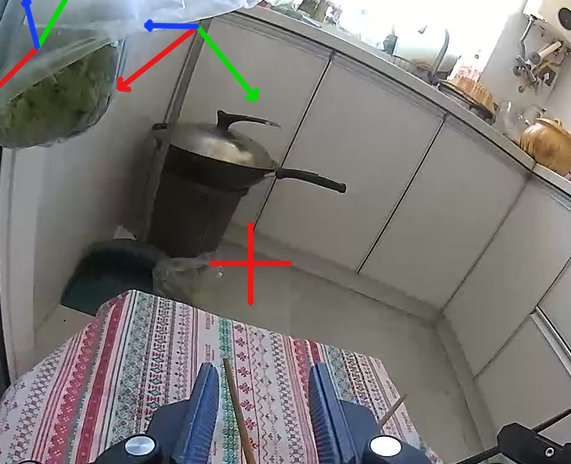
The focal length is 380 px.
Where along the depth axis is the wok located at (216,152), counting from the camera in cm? About 88 cm.
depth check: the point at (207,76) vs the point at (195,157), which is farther The point at (207,76) is further.
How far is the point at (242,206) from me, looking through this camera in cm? About 127 cm.
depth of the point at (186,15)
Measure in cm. The camera is 18 cm from the point at (186,15).
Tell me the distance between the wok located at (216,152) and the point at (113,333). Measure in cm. I'd say 54 cm.
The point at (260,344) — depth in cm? Maybe 55 cm.
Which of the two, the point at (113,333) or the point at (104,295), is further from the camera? It's the point at (104,295).
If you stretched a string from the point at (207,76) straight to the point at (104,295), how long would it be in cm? About 71 cm apart.
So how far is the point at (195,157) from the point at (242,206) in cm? Just about 42 cm.
